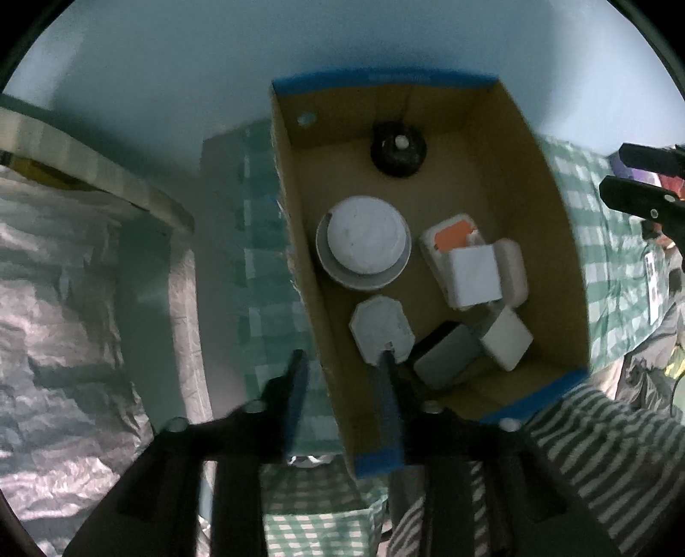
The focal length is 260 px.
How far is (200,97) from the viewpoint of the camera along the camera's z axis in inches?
8.14

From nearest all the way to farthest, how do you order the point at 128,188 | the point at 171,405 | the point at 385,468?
1. the point at 385,468
2. the point at 128,188
3. the point at 171,405

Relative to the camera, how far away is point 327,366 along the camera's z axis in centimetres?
15.3

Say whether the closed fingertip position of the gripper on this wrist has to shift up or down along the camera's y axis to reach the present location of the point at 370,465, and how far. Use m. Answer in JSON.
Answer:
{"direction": "down", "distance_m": 0.085}

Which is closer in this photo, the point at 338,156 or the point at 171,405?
the point at 338,156

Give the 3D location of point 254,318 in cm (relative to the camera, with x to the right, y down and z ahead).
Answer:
(-8.5, 3.1, 25.3)

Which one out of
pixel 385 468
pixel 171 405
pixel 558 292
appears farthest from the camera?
pixel 171 405

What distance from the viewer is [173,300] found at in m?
0.51

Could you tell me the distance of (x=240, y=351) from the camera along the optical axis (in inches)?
9.86

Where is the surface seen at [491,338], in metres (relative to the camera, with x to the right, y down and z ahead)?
(0.151, 0.051, 0.226)

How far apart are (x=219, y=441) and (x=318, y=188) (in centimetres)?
24.8

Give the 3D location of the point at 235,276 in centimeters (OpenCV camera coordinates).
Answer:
(-10.7, -1.2, 25.6)

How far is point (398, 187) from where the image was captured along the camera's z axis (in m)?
0.26

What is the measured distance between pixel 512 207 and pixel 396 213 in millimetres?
152

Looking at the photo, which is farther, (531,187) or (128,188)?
(128,188)

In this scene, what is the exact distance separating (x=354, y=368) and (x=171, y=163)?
0.39 m

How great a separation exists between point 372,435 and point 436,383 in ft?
0.24

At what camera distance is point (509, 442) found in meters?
0.06

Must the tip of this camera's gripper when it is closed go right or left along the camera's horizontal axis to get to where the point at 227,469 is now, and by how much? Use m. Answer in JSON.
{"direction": "left", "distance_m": 0.028}

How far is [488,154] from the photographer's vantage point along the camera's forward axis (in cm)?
23.8

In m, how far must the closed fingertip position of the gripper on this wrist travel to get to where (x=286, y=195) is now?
0.10

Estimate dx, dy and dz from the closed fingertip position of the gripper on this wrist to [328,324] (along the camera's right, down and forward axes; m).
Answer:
(-0.010, -0.001, 0.109)

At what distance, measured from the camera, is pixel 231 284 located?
256 mm

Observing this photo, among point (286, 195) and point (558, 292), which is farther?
point (558, 292)

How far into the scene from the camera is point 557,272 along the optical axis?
0.598 feet

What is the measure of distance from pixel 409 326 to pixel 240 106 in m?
0.31

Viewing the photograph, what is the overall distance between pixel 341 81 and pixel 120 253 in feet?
1.25
